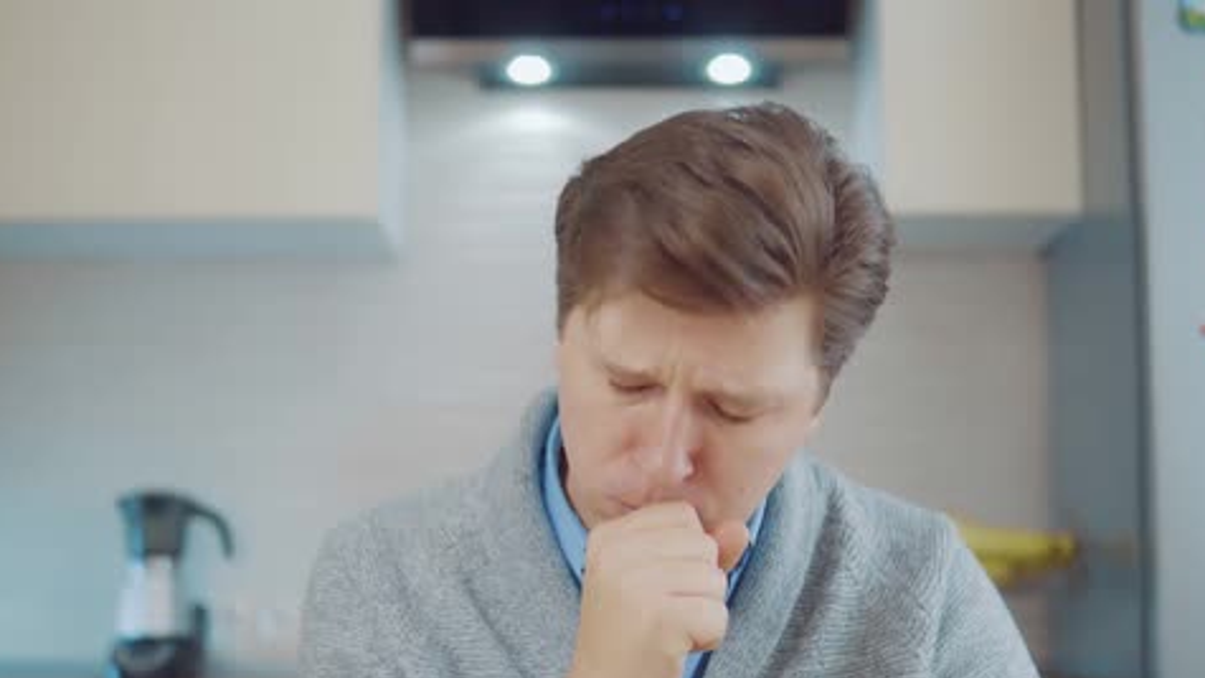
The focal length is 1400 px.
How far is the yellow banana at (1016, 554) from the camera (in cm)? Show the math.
Edges: (958, 531), (1077, 544)
Physical span ≈ 18.9 cm
Span in pixels = √((1077 − 958)² + (544 − 531)²) = 120 px
Distance from the camera = focal length × physical span / span in pixels = 1400 × 18.9 / 120 = 220.5 cm
